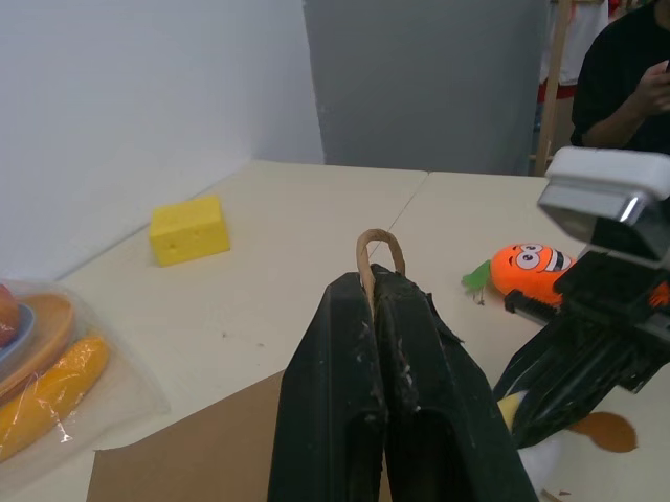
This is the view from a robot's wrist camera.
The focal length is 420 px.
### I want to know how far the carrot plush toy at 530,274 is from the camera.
about 38.4 centimeters

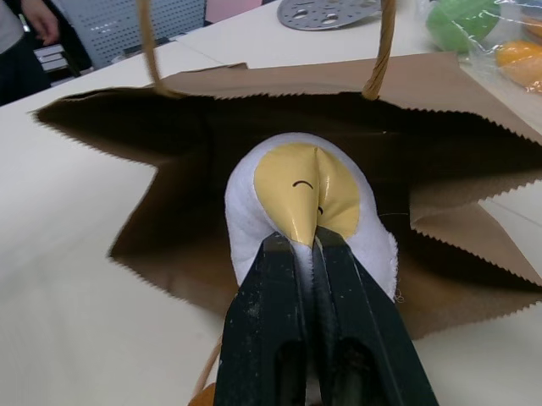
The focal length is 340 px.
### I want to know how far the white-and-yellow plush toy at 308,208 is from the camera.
about 9.1 centimeters

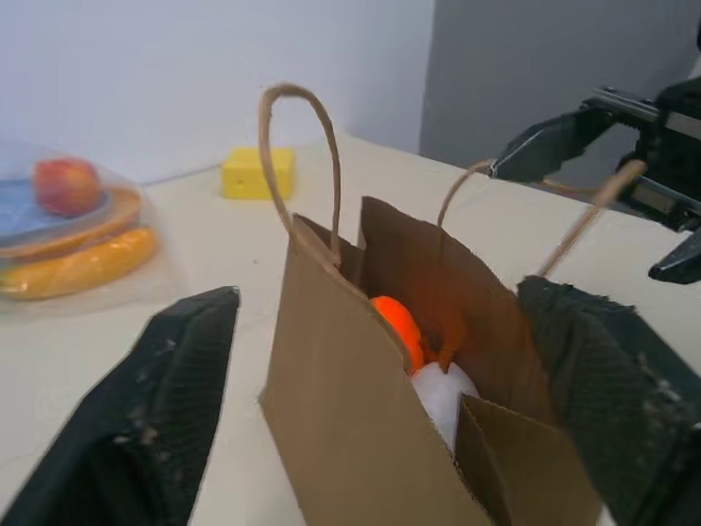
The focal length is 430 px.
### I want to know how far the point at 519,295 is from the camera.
about 10.2 centimeters

